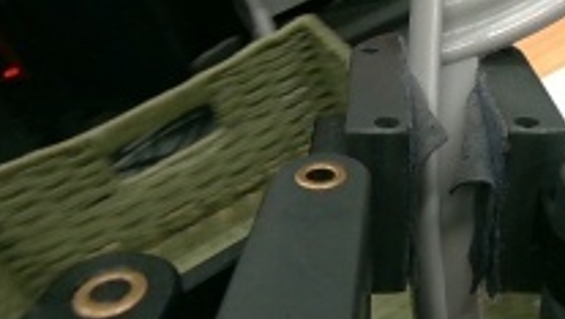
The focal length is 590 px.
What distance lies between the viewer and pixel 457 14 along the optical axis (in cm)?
9.5

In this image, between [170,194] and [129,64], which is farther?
[129,64]

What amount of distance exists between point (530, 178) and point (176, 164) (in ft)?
1.244

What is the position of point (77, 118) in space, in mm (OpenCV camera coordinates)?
(-553, -119, 1754)

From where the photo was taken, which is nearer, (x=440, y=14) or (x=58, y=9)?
(x=440, y=14)

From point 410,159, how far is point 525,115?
0.018 meters

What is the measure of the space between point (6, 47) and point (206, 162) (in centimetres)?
138.6

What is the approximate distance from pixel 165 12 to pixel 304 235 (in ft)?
5.503

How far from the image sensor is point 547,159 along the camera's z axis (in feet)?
0.261

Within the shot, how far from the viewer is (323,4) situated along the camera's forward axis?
213.1 centimetres

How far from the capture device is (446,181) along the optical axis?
9.3cm

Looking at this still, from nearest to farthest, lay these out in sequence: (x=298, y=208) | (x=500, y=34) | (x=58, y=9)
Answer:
(x=298, y=208), (x=500, y=34), (x=58, y=9)

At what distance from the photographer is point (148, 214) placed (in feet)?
1.486

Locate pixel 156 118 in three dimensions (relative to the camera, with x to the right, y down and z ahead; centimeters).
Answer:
(-8.3, -2.9, 42.3)

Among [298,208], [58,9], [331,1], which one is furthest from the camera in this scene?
[331,1]

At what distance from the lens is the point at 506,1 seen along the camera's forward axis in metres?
0.092

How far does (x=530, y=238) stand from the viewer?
0.084 metres

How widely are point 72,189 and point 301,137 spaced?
0.530 feet

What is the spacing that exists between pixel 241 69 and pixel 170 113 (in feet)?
0.185

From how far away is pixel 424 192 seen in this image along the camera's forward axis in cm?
9.2

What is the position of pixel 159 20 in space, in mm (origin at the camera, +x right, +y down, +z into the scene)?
(-327, -383, 1670)

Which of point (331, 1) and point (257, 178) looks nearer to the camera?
point (257, 178)

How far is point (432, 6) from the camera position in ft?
0.310
